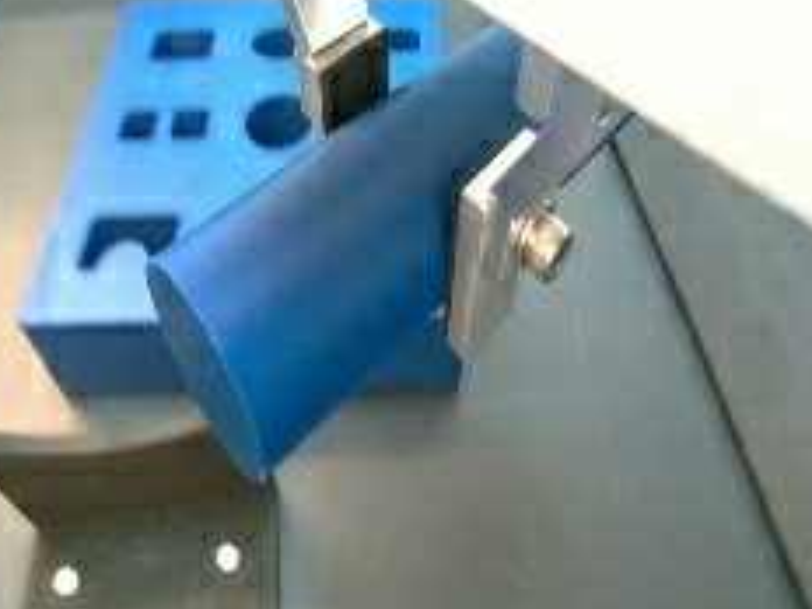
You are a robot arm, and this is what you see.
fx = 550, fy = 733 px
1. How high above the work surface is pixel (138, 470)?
4.0 cm.
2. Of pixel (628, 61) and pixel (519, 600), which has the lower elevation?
Pixel (519, 600).
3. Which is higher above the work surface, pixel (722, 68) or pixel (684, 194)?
Pixel (722, 68).
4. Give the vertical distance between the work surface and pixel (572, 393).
0.0 cm.
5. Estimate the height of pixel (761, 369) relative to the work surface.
2.4 cm.
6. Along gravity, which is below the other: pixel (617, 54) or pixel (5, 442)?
Pixel (5, 442).
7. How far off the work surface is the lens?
26.2 cm.
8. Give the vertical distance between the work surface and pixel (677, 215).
1.8 cm.
